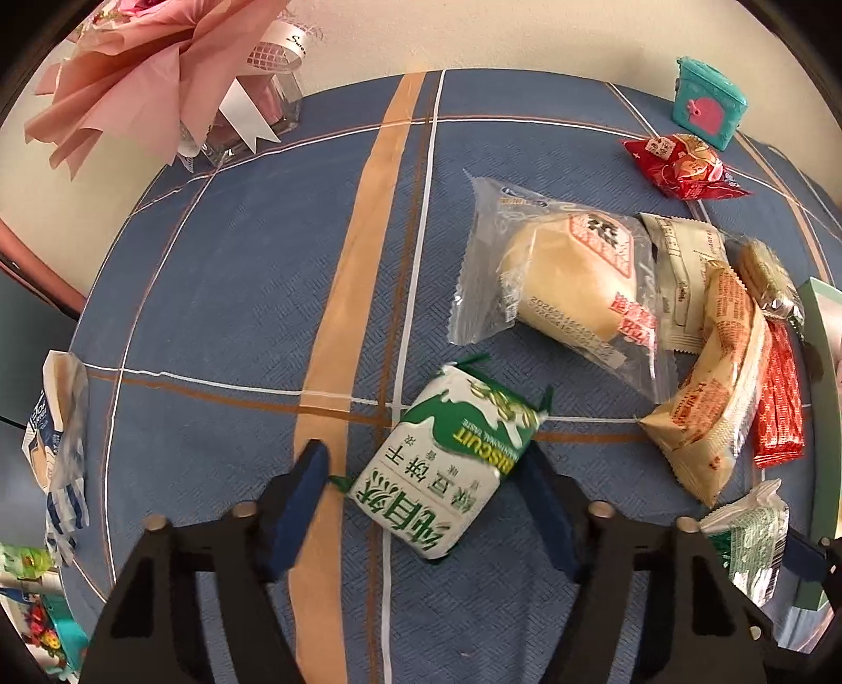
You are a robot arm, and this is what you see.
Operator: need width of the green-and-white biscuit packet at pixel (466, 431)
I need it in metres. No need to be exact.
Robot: 0.04 meters
